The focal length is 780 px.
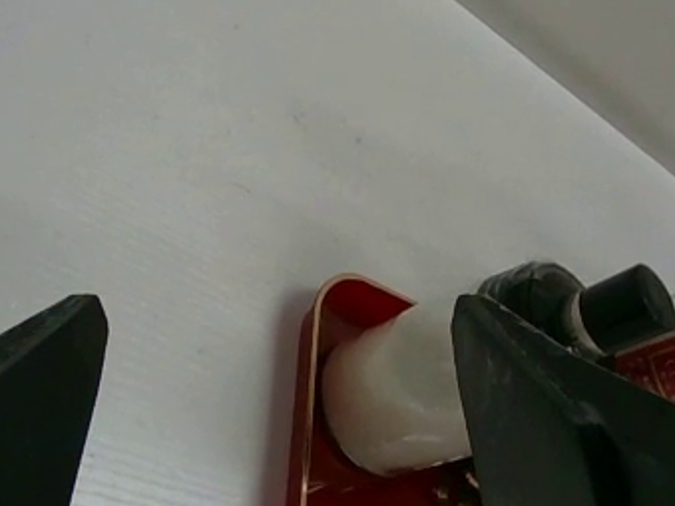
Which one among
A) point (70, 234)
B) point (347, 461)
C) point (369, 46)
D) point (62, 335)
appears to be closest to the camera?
point (62, 335)

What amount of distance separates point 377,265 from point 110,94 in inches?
6.29

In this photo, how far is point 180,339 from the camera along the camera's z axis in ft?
1.017

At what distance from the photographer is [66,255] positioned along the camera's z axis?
290 mm

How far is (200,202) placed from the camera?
0.345 meters

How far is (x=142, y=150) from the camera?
1.100 feet

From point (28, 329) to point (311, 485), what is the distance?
222 millimetres

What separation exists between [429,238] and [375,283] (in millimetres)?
86

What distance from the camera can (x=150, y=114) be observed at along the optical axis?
1.135 ft

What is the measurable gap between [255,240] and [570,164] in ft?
1.111

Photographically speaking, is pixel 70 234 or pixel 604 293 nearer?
pixel 604 293

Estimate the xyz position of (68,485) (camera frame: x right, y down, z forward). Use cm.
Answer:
(-4.5, 3.9, 12.8)

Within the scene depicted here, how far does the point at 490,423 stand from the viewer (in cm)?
12.1

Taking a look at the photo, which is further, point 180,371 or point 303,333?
point 303,333

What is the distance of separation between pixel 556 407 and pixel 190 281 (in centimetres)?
25.0

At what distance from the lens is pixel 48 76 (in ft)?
1.041

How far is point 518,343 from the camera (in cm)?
11.4

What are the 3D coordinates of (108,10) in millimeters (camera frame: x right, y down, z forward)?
(-107, -113, 354)

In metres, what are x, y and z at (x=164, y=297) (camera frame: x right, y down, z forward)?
(-0.070, 0.018, 0.313)

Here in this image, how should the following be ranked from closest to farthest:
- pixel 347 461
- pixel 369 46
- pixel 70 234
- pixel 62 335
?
pixel 62 335 < pixel 70 234 < pixel 347 461 < pixel 369 46

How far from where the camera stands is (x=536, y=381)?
98 mm

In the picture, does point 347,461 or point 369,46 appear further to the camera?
point 369,46

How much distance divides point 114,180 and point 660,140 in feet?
1.897
